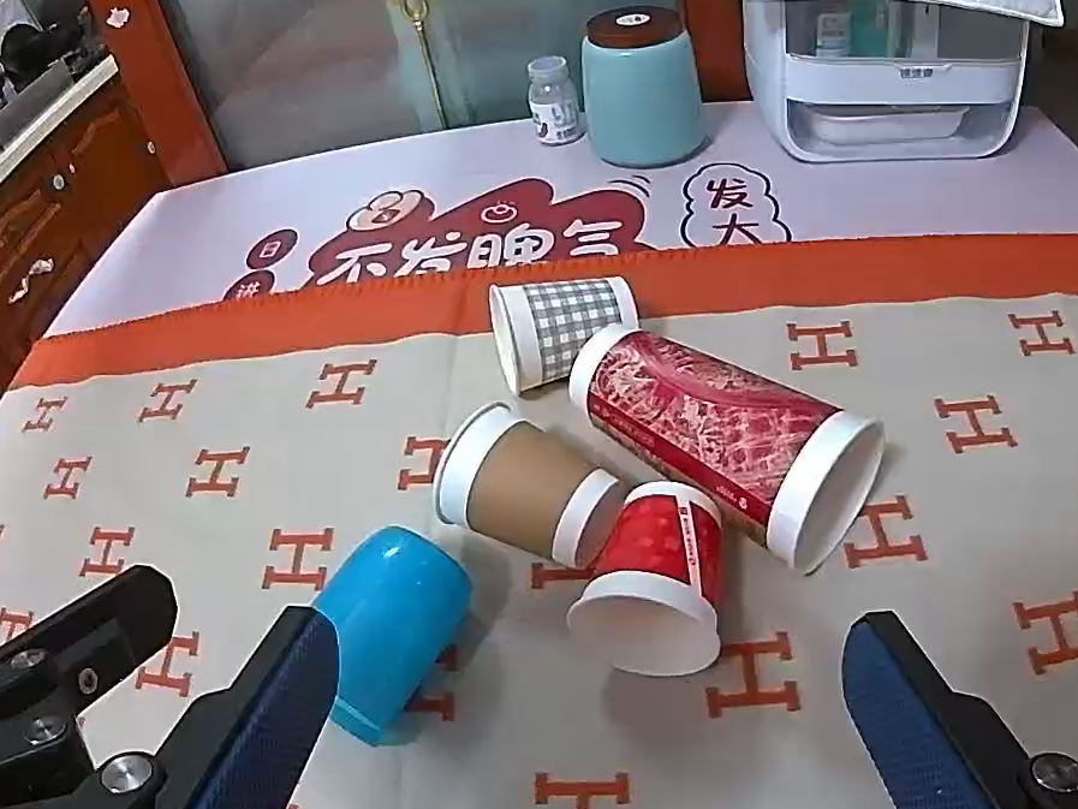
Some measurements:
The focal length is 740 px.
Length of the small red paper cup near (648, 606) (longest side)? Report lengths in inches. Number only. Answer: 4
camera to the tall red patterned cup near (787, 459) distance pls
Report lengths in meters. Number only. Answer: 0.35
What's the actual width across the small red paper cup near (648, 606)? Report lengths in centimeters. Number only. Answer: 6
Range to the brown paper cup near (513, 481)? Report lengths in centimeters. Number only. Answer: 39
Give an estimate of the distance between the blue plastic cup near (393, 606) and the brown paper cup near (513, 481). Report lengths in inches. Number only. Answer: 4
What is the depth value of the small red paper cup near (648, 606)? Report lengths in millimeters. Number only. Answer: 340
